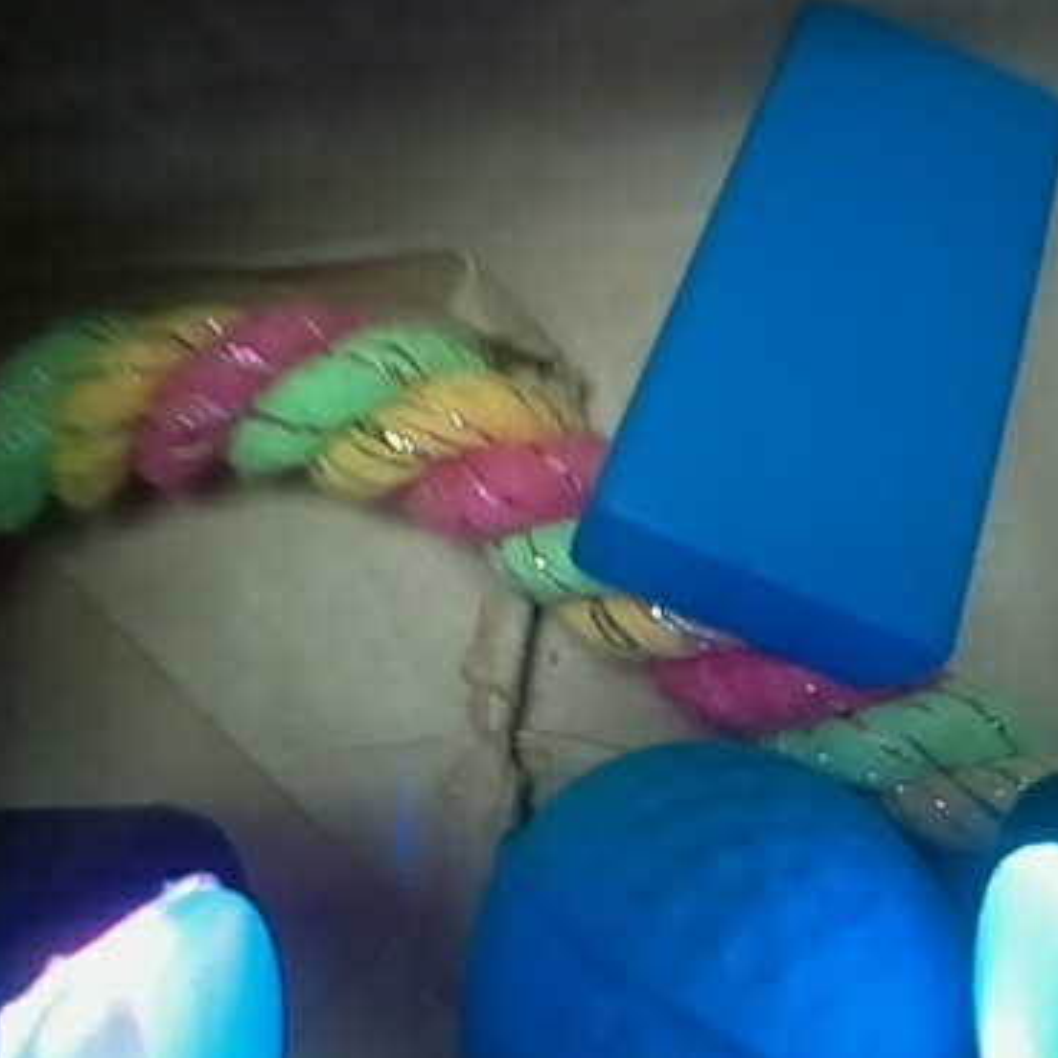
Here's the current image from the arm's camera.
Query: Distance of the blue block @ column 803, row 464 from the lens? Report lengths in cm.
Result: 7.3 cm.
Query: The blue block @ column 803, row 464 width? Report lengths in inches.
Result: 1.1 in.
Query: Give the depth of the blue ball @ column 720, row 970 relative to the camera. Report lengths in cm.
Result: 6.1 cm.
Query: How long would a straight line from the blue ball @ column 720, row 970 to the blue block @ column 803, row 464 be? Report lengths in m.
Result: 0.037 m.
